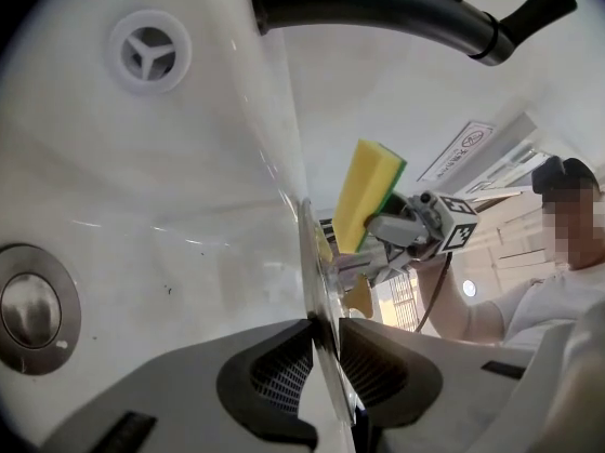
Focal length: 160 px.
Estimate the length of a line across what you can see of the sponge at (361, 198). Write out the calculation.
True size ≈ 5.2 cm
Endpoints: (342, 189), (381, 208)
Apparent size = √((381 - 342)² + (208 - 189)²) = 43 px
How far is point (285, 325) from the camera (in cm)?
8.6
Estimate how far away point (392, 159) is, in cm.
14.1
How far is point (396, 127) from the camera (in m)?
0.235
